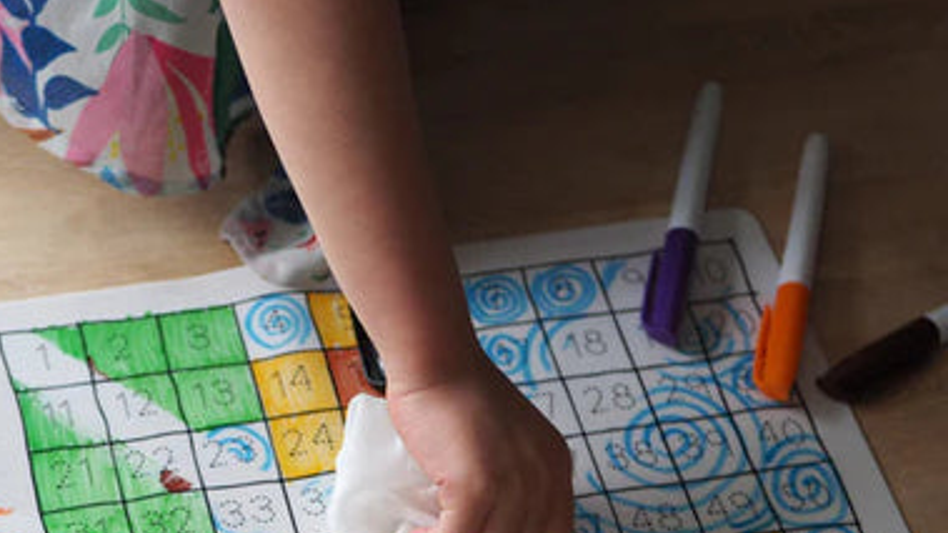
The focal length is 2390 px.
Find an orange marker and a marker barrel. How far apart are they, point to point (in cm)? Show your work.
Orange marker: pixel (794, 279), depth ≈ 98.7 cm
Marker barrel: pixel (806, 213), depth ≈ 101.2 cm
Difference in the image plane ≈ 3.2 cm
Depth difference = 101.2 - 98.7 = 2.5 cm
Distance = √(difference in the image plane² + depth difference²) = √(3.2² + 2.5²) = 4.1 cm
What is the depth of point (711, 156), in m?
1.024
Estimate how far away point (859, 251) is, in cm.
102.2
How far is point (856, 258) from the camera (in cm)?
101.9
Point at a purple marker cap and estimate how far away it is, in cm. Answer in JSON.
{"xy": [669, 286], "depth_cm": 97.4}
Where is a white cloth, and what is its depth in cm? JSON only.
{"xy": [391, 516], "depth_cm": 89.1}
